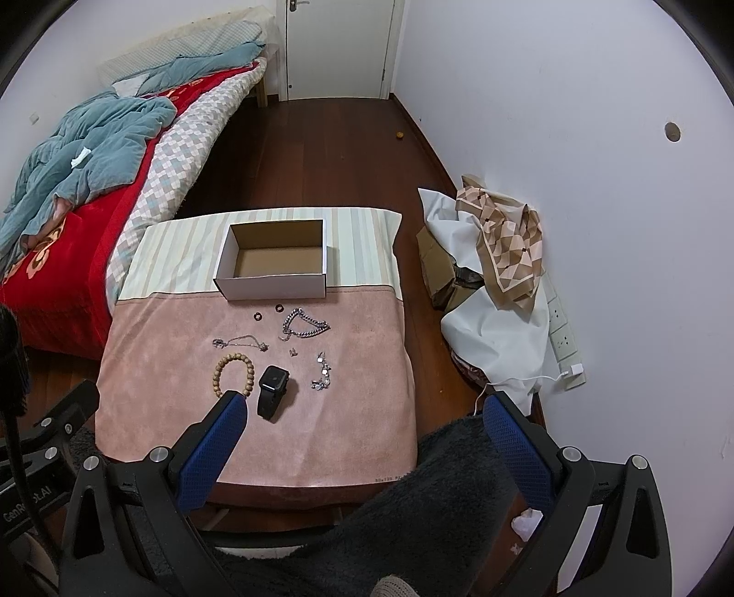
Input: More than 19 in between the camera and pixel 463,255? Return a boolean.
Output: true
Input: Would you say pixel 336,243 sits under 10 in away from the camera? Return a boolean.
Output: false
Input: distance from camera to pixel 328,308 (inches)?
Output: 18.7 in
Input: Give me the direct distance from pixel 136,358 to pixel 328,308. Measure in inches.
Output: 14.9 in
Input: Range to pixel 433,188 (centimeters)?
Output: 136.6 cm
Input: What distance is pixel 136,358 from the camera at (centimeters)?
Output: 38.6 cm
